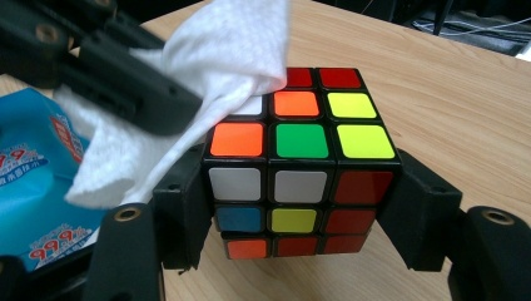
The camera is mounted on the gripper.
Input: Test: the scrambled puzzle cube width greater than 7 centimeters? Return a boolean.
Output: false
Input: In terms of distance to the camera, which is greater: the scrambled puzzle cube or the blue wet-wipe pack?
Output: The blue wet-wipe pack is the more distant one.
